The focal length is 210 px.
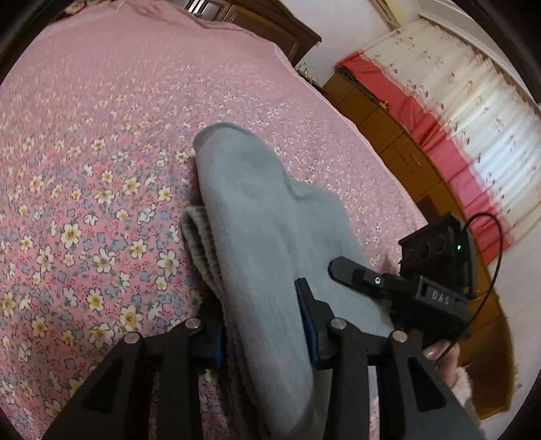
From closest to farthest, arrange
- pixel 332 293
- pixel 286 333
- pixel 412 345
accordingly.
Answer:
pixel 412 345 → pixel 286 333 → pixel 332 293

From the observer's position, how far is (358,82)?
1.778 m

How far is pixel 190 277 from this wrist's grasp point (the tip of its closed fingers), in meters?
0.050

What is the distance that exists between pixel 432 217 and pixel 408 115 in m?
1.168

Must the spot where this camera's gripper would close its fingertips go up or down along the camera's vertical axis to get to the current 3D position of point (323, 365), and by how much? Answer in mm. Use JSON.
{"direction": "down", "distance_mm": 23}

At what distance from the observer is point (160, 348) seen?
0.231ft

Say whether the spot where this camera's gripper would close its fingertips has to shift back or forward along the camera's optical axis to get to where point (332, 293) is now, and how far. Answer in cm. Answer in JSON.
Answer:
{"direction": "forward", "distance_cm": 2.9}

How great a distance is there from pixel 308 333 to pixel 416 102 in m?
2.640

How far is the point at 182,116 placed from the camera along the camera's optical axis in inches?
8.28

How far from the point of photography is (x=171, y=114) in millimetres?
201

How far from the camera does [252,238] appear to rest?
117 mm

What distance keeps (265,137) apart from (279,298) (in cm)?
24.8

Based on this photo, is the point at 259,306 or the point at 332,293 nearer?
the point at 259,306

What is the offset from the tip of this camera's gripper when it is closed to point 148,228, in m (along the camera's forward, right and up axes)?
(0.004, -0.083, 0.037)

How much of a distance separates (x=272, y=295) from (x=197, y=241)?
65 mm

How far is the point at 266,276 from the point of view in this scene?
0.109m

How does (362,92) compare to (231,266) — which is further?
(362,92)

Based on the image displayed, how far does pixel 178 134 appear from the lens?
0.192 m

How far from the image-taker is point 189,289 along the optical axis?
0.430 feet

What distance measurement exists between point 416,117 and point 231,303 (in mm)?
2532

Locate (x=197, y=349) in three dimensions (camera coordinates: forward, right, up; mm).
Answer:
(74, -27, -50)

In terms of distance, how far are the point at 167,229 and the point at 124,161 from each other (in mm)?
76

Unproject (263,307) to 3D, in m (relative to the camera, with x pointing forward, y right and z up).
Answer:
(0.097, 0.001, -0.037)

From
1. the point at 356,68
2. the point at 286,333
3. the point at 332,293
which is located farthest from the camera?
the point at 356,68

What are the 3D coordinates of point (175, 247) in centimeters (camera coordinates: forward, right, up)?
(14.0, -6.3, -1.2)

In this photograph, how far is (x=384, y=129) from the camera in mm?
1636
